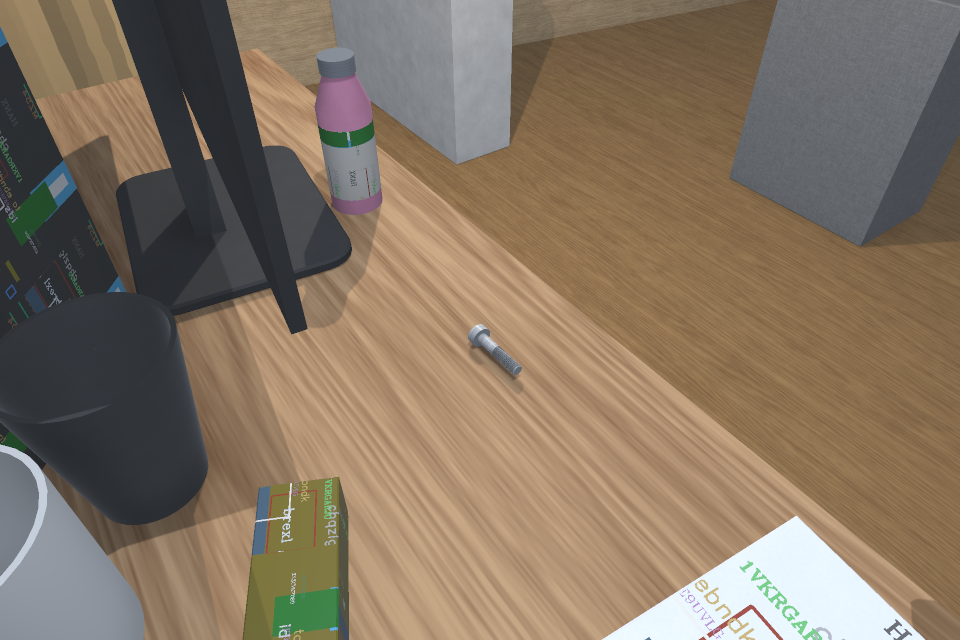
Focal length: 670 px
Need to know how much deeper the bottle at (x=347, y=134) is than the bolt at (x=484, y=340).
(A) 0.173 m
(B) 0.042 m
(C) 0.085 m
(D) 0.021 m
(C) 0.085 m

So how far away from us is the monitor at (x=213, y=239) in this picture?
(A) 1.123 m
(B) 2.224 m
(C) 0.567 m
(C) 0.567 m

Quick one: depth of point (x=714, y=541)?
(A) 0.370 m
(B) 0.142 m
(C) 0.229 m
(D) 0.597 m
(A) 0.370 m

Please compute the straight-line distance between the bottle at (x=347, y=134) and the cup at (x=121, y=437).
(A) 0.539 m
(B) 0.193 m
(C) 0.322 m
(C) 0.322 m

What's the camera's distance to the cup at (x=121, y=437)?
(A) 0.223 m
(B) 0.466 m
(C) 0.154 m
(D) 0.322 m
(D) 0.322 m

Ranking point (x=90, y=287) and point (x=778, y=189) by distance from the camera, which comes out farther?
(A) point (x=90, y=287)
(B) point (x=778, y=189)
(B) point (x=778, y=189)

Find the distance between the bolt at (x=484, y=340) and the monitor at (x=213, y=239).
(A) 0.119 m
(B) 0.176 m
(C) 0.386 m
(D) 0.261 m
(D) 0.261 m

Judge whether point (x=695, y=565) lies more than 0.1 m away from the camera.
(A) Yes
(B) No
(A) Yes

